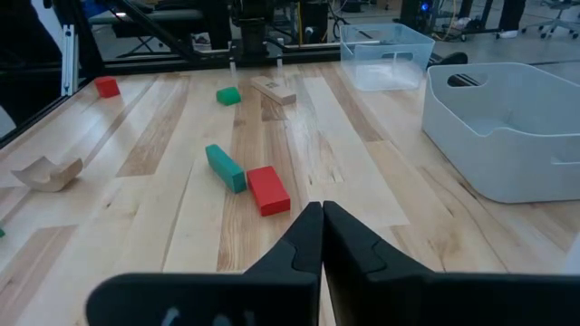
To get the plain light wood block located at <45, 176> farther from the gripper, should someone slide it right or left in the camera image?
left

Viewed from the camera, which direction does the red block located at <265, 184> move if it trades places with the plain light wood block located at <45, 176>: right or left?
left

